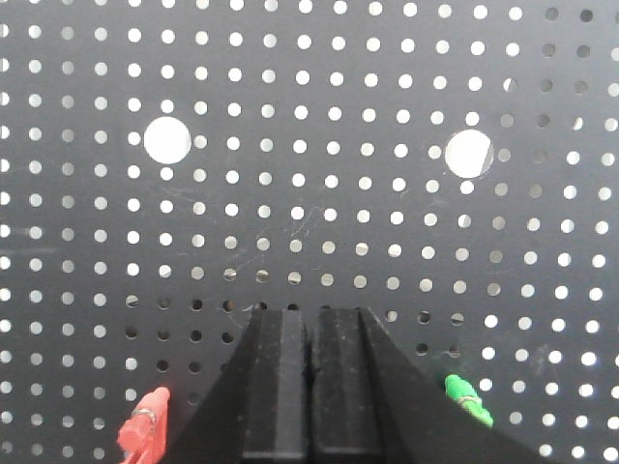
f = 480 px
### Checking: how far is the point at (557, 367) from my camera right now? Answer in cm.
The point at (557, 367) sits about 23.5 cm away.

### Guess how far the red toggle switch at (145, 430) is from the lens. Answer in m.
0.212 m from the camera.

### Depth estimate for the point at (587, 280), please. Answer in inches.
9.1 in, roughly.

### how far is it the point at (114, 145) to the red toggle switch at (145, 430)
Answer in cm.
I get 13.2 cm.

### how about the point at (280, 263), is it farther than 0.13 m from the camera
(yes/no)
Yes.

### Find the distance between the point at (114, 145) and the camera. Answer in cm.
Its depth is about 23.4 cm.

